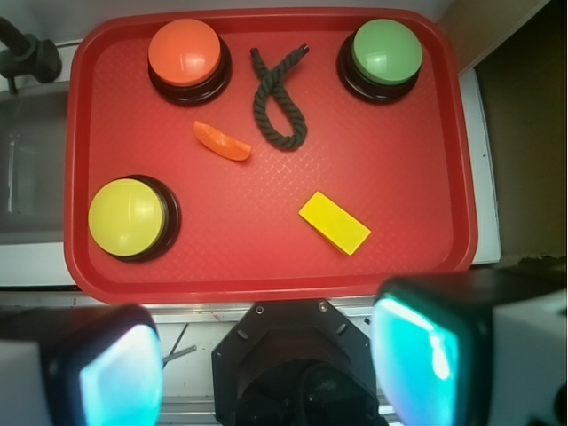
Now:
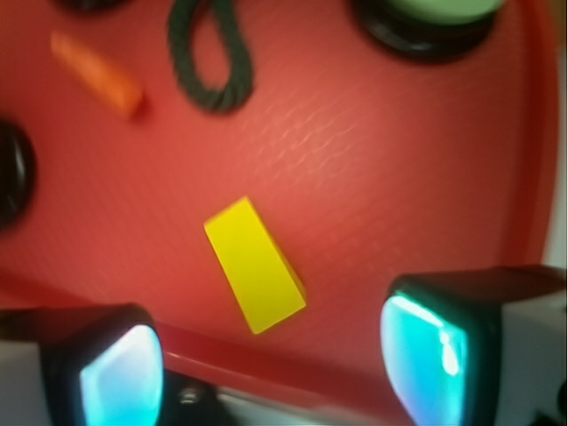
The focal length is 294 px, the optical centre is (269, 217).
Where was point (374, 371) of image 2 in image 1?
[409, 267]
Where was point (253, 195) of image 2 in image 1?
[321, 188]
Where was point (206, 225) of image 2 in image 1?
[300, 211]
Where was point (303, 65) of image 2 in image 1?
[328, 116]
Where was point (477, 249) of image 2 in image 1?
[439, 189]
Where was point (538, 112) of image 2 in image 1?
[449, 113]
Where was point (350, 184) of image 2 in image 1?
[368, 171]
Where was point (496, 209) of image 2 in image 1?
[442, 166]
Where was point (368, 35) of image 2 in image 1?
[356, 94]
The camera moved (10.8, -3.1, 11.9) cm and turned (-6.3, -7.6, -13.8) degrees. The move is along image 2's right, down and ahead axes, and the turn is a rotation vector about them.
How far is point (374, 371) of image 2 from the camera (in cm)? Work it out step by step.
Same point in image 1: (409, 267)
Lens distortion: small
With the camera's turn undone = (409, 267) rotated by (6.3, 7.6, 13.8) degrees = (443, 275)
Shift in y = 275 − 371 = -96 px
Pixels from centre = 275 − 217 = 58 px
Depth = (focal length × move down − pixels from centre × move ahead) / shift = (294 × (-3.1) − 58 × 11.9) / (-96) = (-911.4 − 690.2) / (-96) = -1601.6 / (-96) = 16.7 cm
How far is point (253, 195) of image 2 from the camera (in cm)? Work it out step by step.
Same point in image 1: (321, 188)
Lens distortion: small
With the camera's turn undone = (321, 188) rotated by (6.3, 7.6, 13.8) degrees = (373, 172)
Shift in x = 373 − 253 = 120 px
Pixels from centre = 373 − 269 = 104 px
Depth = (focal length × move right − pixels from centre × move ahead) / shift = (294 × 10.8 − 104 × 11.9) / 120 = (3175.2 − 1237.6) / 120 = 1937.6 / 120 = 16.1 cm
